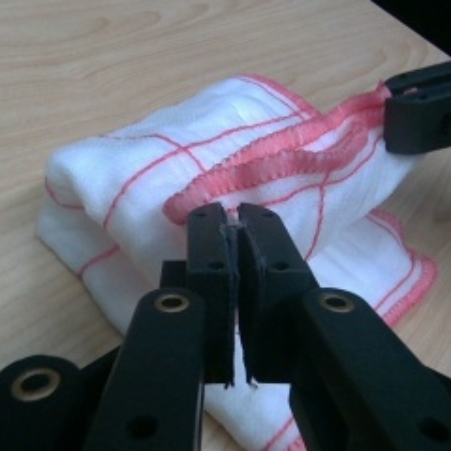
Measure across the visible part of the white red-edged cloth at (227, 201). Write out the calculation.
True size: about 13.1 cm
Opposite edges: (41, 208), (386, 196)
Size in pixels = sqrt((386 - 41)^2 + (208 - 196)^2) = 345 px
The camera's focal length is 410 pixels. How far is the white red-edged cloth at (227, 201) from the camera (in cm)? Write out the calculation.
Depth = focal length * true size / size in pixels = 410 * 13.1 / 345 = 15.6 cm
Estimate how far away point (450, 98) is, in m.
0.141
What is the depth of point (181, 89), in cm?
23.6
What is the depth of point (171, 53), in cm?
25.6
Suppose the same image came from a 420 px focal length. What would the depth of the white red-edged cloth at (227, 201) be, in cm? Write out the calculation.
Depth = focal length * true size / size in pixels = 420 * 13.1 / 345 = 15.9 cm
